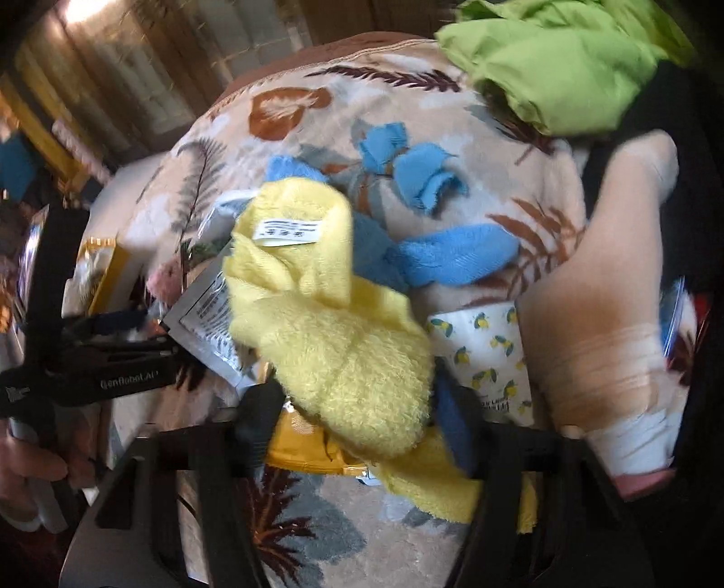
### Any idea how far point (457, 174) is from point (271, 281) in centimeters?
Roughly 17.0cm.

### Any idea how far point (477, 321) is from point (420, 113) in centimeters?
Roughly 22.3cm.

### Any idea how far point (469, 219) is from point (405, 504) in centimeters?
Roughly 19.0cm.

### Looking at this photo, would you say point (420, 113) is nearer to the camera than point (477, 321)? Answer yes or no.
No.

### Compared with point (271, 281), is point (401, 93) farther from the camera? Answer yes or no.
Yes.

### Has point (457, 174) got more than 30cm of space between it and the camera? Answer yes or no.
No.

